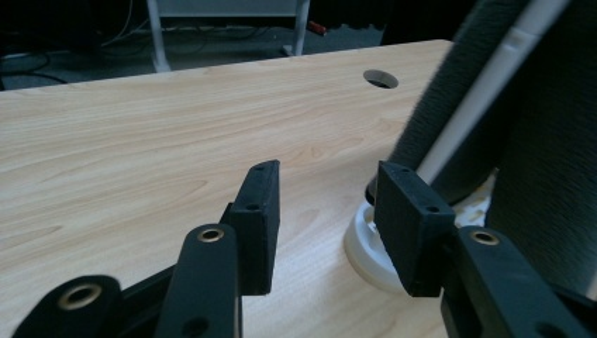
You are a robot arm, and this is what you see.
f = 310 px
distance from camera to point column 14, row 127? 25.3 cm
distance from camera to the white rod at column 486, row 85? 11.2 cm
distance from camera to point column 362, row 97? 37.6 cm
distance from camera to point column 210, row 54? 167.0 cm
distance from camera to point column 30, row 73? 129.6 cm
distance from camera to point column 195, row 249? 6.3 cm
